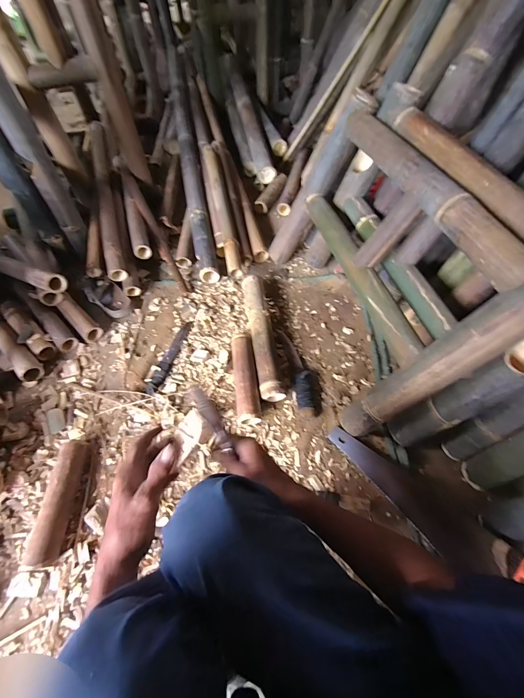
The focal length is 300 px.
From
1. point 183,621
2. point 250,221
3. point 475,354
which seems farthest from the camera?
point 250,221

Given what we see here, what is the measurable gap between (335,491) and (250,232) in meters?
0.868

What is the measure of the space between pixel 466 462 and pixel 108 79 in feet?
4.702

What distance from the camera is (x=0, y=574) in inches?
23.73

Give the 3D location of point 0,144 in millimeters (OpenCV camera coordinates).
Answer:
(-679, -532, 791)

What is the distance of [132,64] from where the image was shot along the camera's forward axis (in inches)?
68.73

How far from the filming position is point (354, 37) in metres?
1.235

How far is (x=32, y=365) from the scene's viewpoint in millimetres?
828

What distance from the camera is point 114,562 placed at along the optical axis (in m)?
0.340

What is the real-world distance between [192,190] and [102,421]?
87.9 cm

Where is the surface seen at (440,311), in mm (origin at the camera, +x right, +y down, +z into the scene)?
(370, -79, 631)

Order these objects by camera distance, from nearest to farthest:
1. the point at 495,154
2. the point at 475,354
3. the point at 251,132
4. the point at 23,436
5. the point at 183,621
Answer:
the point at 183,621 < the point at 475,354 < the point at 495,154 < the point at 23,436 < the point at 251,132

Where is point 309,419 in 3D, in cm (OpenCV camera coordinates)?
(11.5, 17.2, 74.5)

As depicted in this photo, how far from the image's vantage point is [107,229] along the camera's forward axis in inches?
40.95

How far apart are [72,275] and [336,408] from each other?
1.048 metres

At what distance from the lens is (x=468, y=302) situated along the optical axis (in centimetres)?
70.3

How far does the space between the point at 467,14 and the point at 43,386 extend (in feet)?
5.419

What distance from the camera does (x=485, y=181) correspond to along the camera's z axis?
0.531 meters

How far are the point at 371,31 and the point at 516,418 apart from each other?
4.779 ft

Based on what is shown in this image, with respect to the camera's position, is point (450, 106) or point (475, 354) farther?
point (450, 106)

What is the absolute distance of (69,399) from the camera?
81.0 cm

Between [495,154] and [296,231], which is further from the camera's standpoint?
[296,231]

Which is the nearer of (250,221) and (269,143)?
(250,221)
